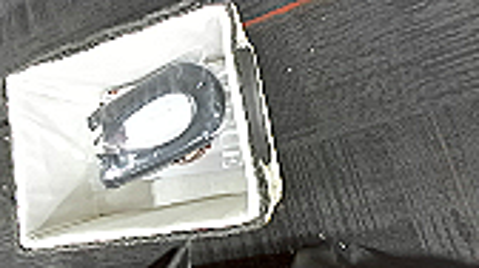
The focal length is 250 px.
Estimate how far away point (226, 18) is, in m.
0.299
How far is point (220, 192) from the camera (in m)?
0.442
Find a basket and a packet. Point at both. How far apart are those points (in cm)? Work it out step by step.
Basket: pixel (61, 121), depth ≈ 44.7 cm
Packet: pixel (161, 118), depth ≈ 42.9 cm
Difference across the image ≈ 18.6 cm
Depth difference = 44.7 - 42.9 = 1.8 cm
Total distance = √(difference across the image² + depth difference²) = √(18.6² + 1.8²) = 18.7 cm
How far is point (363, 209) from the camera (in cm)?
39.6
